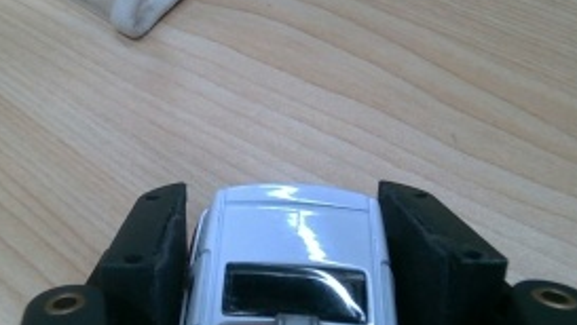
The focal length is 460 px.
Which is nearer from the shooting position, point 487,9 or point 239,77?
point 239,77

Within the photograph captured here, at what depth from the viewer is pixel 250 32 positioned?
0.510 feet

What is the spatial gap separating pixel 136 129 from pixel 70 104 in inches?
0.91

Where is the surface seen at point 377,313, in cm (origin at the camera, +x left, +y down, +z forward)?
(-1.3, 2.2, 6.8)

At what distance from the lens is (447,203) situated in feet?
0.406

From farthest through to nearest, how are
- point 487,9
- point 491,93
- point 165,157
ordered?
1. point 487,9
2. point 491,93
3. point 165,157

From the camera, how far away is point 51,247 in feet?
0.352

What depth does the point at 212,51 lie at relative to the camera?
0.149 m

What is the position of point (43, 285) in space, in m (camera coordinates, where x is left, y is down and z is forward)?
(0.058, 0.029, 0.102)

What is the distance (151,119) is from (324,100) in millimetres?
52

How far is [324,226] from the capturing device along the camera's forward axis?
77 millimetres

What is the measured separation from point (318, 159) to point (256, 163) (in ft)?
0.056

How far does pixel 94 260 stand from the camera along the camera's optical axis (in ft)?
0.349

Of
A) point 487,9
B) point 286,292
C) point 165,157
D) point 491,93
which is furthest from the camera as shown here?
point 487,9

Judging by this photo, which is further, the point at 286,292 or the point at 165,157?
the point at 165,157

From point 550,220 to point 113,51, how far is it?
0.136 meters

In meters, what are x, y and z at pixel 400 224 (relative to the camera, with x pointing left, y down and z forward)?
(-0.020, 0.011, 0.084)

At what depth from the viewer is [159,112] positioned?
0.133m

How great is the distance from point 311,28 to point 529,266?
0.097 m

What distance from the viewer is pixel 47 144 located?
124mm

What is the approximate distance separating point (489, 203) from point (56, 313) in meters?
0.107

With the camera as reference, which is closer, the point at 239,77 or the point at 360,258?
the point at 360,258

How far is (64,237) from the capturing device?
109mm
